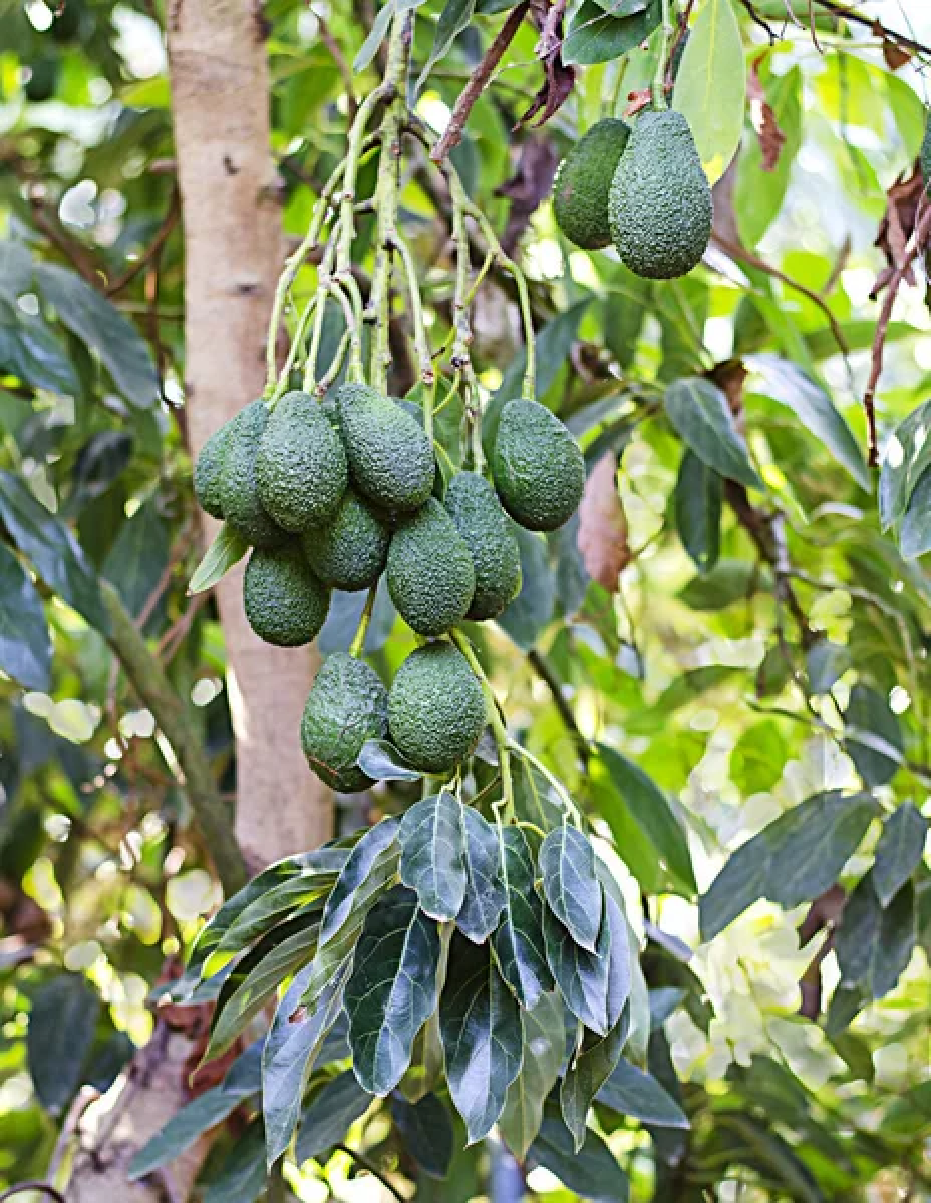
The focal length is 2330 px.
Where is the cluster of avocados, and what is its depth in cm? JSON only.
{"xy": [372, 528], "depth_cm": 148.8}
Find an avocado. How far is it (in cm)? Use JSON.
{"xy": [661, 199], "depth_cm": 144.7}
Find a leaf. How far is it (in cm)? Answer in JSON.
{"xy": [392, 989], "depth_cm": 146.3}
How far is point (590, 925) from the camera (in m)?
1.429
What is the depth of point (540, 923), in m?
1.476
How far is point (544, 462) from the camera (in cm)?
154.0
